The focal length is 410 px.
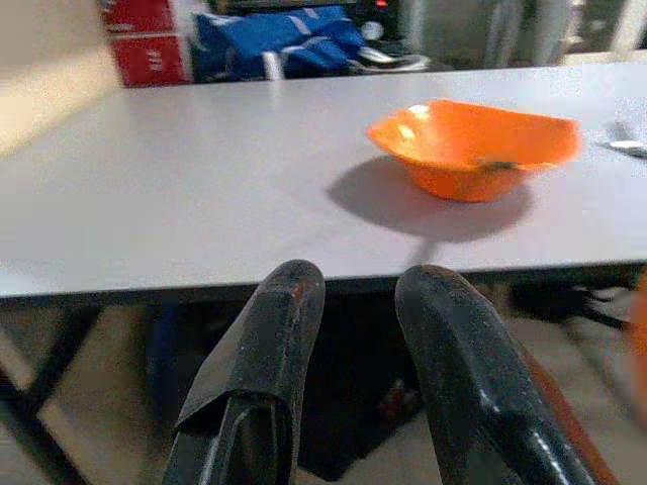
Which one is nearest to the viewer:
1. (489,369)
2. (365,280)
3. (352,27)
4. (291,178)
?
(489,369)

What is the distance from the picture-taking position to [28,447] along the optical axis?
47.0 cm

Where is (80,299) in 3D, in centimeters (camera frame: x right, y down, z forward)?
(-18.9, 4.3, 30.5)

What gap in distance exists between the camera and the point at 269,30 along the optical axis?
0.851 metres

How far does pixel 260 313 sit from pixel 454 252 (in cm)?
28.2

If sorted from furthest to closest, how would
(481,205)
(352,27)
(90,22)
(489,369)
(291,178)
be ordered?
1. (352,27)
2. (90,22)
3. (291,178)
4. (481,205)
5. (489,369)

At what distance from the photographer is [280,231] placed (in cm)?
35.8

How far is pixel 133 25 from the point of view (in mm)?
843

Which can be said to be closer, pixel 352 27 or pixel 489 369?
pixel 489 369

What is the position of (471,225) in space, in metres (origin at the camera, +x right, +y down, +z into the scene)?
(0.129, -0.015, 0.360)

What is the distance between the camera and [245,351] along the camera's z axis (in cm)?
6.3

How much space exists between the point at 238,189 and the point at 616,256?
350mm

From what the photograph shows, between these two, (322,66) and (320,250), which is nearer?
(320,250)

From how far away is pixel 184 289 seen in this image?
301 millimetres

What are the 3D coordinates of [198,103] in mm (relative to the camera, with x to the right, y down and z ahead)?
(-244, -265, 759)

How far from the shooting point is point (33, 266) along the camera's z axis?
32.7 centimetres

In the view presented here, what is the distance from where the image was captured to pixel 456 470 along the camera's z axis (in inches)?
2.63

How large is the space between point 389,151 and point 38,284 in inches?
12.14

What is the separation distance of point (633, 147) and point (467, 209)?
279mm

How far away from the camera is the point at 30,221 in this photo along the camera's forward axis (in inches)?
15.43

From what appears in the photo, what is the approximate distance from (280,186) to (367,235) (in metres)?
0.130

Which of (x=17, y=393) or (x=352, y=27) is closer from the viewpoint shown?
(x=17, y=393)

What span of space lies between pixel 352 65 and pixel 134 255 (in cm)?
75.4
